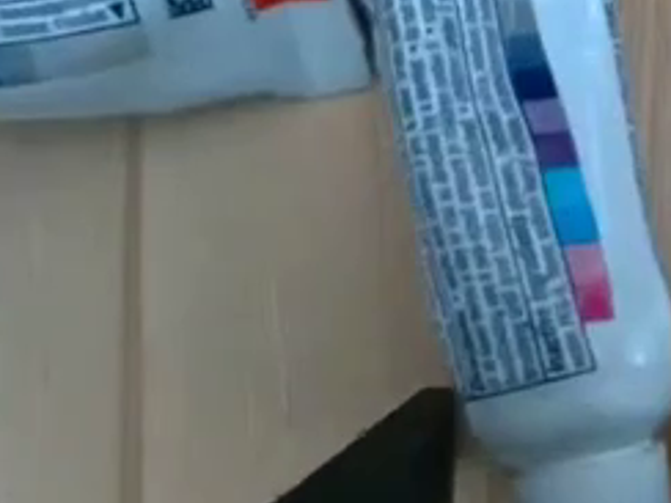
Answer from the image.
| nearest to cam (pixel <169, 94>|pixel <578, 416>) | pixel <578, 416> |
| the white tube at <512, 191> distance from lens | 8.8 cm |
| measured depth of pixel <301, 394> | 11.2 cm |
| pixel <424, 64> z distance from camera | 9.2 cm |
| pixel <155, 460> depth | 11.6 cm |
